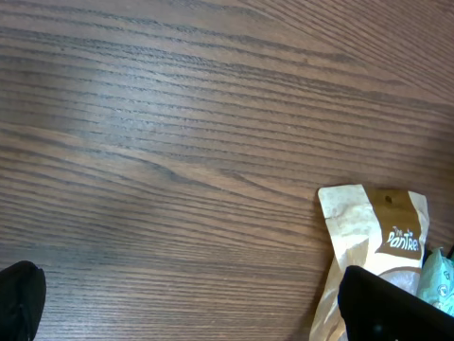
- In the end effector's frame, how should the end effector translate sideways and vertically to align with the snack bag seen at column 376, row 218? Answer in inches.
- 6.3 inches to the right, then 3.0 inches down
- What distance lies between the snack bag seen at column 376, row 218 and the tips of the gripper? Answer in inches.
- 9.0 inches
